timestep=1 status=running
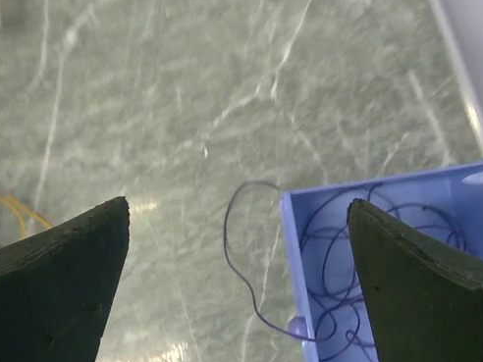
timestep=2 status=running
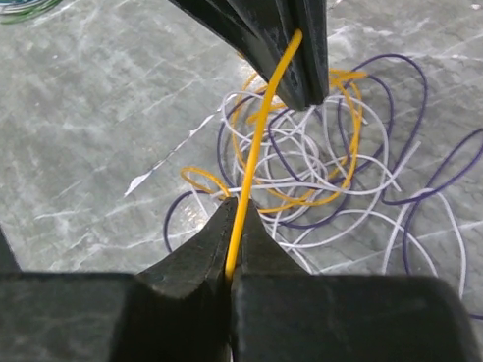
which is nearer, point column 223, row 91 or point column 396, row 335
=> Point column 396, row 335
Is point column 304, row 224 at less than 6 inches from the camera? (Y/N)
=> N
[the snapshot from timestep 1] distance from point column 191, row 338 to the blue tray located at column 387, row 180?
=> Approx. 8.8 inches
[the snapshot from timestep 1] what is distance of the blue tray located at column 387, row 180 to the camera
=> Approx. 12.2 inches
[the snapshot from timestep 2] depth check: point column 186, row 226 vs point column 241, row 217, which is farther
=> Point column 186, row 226
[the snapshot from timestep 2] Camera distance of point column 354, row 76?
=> Approx. 9.7 inches
